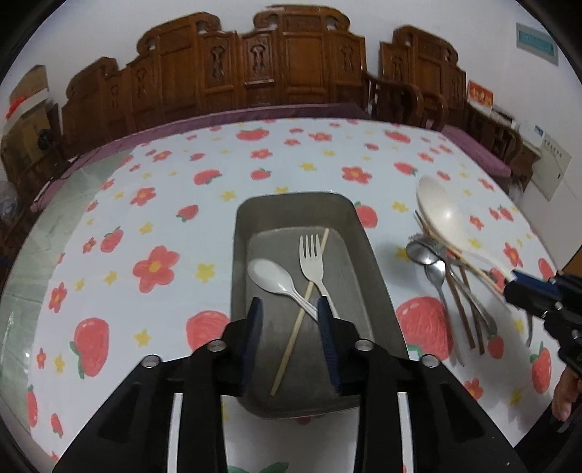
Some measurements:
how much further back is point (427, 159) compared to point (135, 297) 213 mm
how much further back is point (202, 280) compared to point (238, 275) 41 mm
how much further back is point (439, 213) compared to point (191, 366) 73 mm
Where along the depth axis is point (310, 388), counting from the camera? 161 mm
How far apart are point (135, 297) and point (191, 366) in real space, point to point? 212 mm
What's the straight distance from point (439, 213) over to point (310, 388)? 174 mm
